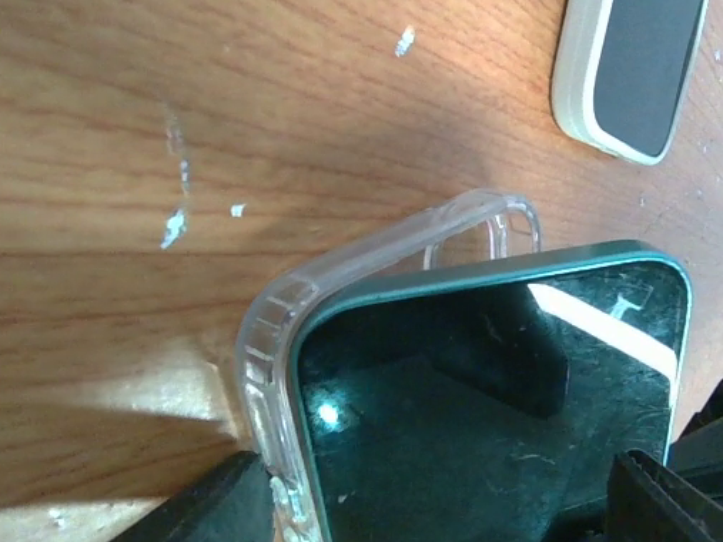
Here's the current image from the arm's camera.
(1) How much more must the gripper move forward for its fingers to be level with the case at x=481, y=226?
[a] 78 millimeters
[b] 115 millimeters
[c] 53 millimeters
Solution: c
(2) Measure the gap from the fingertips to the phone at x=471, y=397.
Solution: 17 millimeters.
